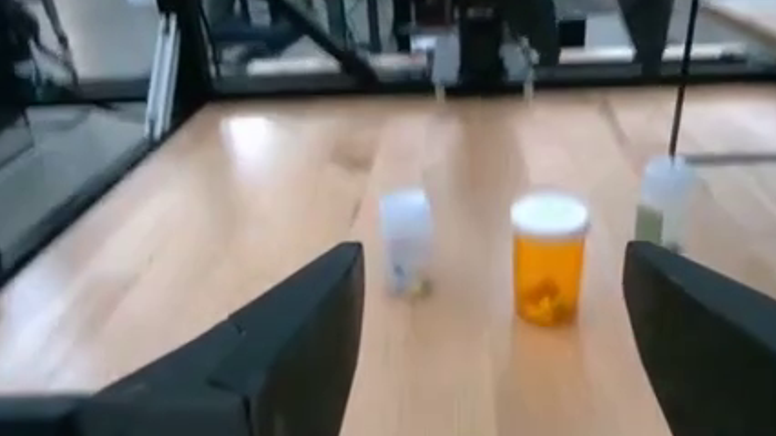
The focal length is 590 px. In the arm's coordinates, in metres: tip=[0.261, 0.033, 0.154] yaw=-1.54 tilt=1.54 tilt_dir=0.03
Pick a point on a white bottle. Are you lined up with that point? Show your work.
White bottle: pixel (667, 176)
Spot straight below the gripper: below the picture
Gap right in the picture ~ 0.128 m
Gap up in the picture ~ 0.259 m
Picture right, in the arm's axes = (cos(yaw), sin(yaw)) = (cos(-1.54), sin(-1.54)) = (0.031, -1.000)
Picture up, in the arm's axes = (-sin(yaw), cos(yaw)) = (1.000, 0.031)
Move = gap right * picture right + gap up * picture up = 0.128 * (0.031, -1.000) + 0.259 * (1.000, 0.031) = (0.263, -0.120) m
Target = tip + move = (0.261, 0.033) + (0.263, -0.120) = (0.524, -0.087) m
Length of the move = sqrt(0.263**2 + (-0.120)**2) = 0.289 m
Lined up (within 0.02 m)? 0.289 >= 0.02, so no
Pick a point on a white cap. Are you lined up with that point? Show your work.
White cap: pixel (551, 212)
Spot straight below the gripper: below the picture
Gap right in the picture ~ 0.042 m
Gap up in the picture ~ 0.204 m
Picture right, in the arm's axes = (cos(yaw), sin(yaw)) = (cos(-1.54), sin(-1.54)) = (0.031, -1.000)
Picture up, in the arm's axes = (-sin(yaw), cos(yaw)) = (1.000, 0.031)
Move = gap right * picture right + gap up * picture up = 0.042 * (0.031, -1.000) + 0.204 * (1.000, 0.031) = (0.205, -0.036) m
Target = tip + move = (0.261, 0.033) + (0.205, -0.036) = (0.466, -0.003) m
Length of the move = sqrt(0.205**2 + (-0.036)**2) = 0.208 m
Lined up (within 0.02 m)? 0.208 >= 0.02, so no
